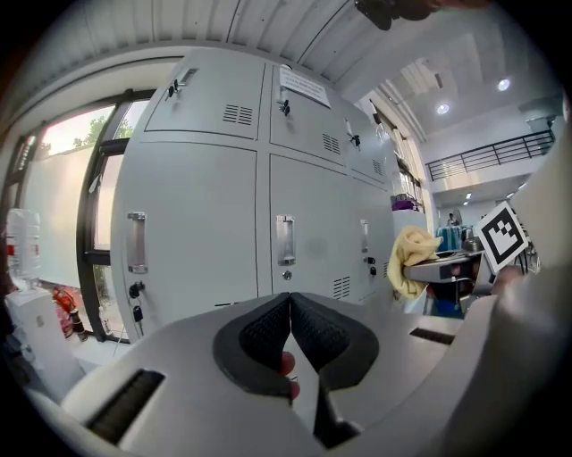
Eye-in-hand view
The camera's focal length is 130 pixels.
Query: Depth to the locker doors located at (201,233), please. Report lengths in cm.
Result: 21.3 centimeters.
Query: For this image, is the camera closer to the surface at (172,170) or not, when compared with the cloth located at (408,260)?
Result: No.
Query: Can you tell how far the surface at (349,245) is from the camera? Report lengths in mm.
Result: 371 millimeters.
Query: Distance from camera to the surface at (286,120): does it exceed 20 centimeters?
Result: Yes.
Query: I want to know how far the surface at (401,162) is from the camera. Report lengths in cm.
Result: 283.4 centimeters.
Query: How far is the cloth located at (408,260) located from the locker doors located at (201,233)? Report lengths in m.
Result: 0.337 meters.
